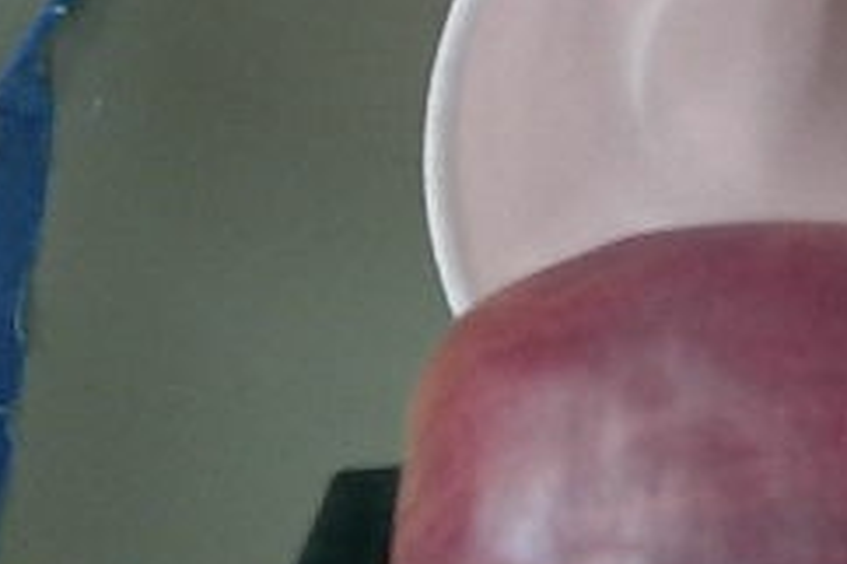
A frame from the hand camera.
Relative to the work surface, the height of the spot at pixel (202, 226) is 0.0 in.
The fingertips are 4.8 in off the work surface.
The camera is 10.4 in above the work surface.
